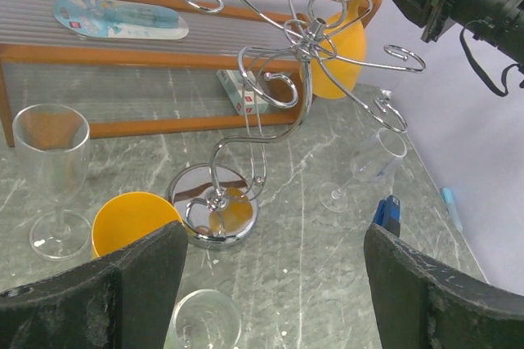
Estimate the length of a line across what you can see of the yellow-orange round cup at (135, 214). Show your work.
Physical size ~ 7.1 cm
Edge pixels: (92, 234), (166, 200)
Size in the image = sqrt((166 - 92)**2 + (234 - 200)**2) = 81 px
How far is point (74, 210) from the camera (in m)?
0.46
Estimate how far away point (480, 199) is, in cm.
83.1
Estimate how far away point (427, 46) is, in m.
0.92
